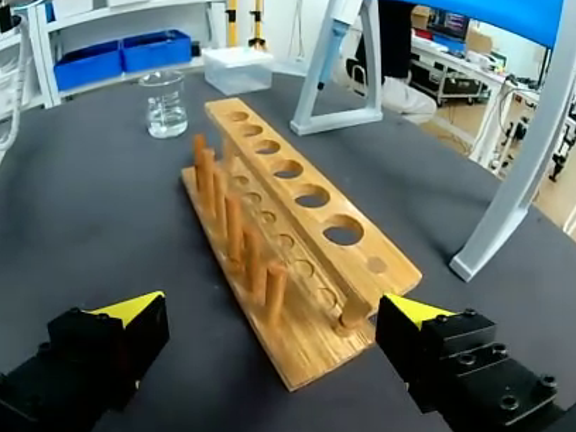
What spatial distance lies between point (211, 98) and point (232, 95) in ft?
0.134

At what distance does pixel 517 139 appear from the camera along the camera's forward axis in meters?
2.222

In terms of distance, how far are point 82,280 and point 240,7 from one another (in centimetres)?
235.1

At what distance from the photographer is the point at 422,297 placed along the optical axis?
0.218 meters

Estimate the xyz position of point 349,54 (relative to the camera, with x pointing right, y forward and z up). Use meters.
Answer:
(0.570, 2.361, 1.440)

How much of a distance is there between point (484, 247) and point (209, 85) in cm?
55.8

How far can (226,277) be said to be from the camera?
0.709 ft

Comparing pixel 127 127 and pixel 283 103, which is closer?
pixel 127 127

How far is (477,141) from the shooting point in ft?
4.938

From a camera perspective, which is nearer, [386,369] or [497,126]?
[386,369]

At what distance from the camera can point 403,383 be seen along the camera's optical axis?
0.165 metres

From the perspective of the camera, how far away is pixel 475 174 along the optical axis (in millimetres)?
362

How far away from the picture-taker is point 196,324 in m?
0.193

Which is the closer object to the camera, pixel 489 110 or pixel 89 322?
pixel 89 322

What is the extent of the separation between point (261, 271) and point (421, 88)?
3.404 m

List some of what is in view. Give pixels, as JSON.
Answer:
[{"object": "wooden rack", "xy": [288, 225]}]

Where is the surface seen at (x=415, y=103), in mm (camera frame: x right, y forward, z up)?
(827, 1687, 701)

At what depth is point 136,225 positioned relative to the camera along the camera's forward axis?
0.847 ft
